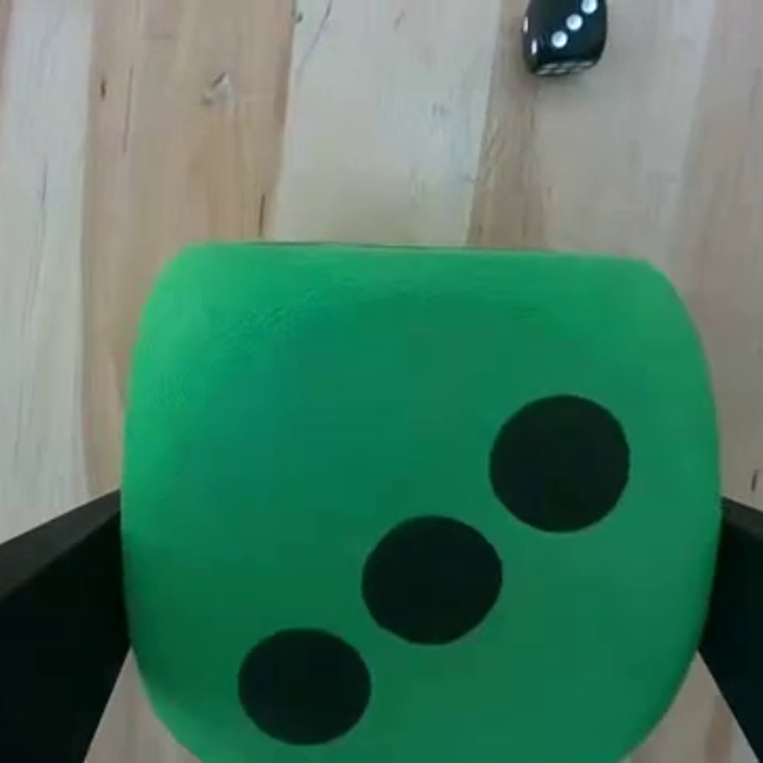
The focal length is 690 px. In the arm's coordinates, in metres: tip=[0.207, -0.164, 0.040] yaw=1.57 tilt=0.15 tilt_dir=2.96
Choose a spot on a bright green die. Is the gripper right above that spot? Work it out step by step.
Bright green die: at (422, 437)
Where the gripper would land: (410, 506)
Gap right in the image ≈ -0.002 m
Gap up in the image ≈ 0.019 m
Image right, in the arm's axes = (cos(yaw), sin(yaw)) = (cos(1.57), sin(1.57)) = (0.001, 1.000)
Image up, in the arm's axes = (-sin(yaw), cos(yaw)) = (-1.000, 0.001)
Move = gap right × image right + gap up × image up = -0.002 × (0.001, 1.000) + 0.019 × (-1.000, 0.001) = (-0.019, -0.002) m
Target = tip + move = (0.207, -0.164) + (-0.019, -0.002) = (0.188, -0.166) m
Distance to move = √((-0.019)² + (-0.002)²) = 0.019 m
Lined up (within 0.02 m)? 0.019 < 0.02, so yes
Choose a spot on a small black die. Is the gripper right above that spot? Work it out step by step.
Small black die: at (556, 41)
Where the gripper would land: (410, 506)
Gap right in the image ≈ 0.033 m
Gap up in the image ≈ 0.081 m
Image right, in the arm's axes = (cos(yaw), sin(yaw)) = (cos(1.57), sin(1.57)) = (0.001, 1.000)
Image up, in the arm's axes = (-sin(yaw), cos(yaw)) = (-1.000, 0.001)
Move = gap right × image right + gap up × image up = 0.033 × (0.001, 1.000) + 0.081 × (-1.000, 0.001) = (-0.081, 0.033) m
Target = tip + move = (0.207, -0.164) + (-0.081, 0.033) = (0.126, -0.131) m
Distance to move = √((-0.081)² + 0.033²) = 0.087 m
Lined up (within 0.02 m)? 0.087 ≥ 0.02, so no
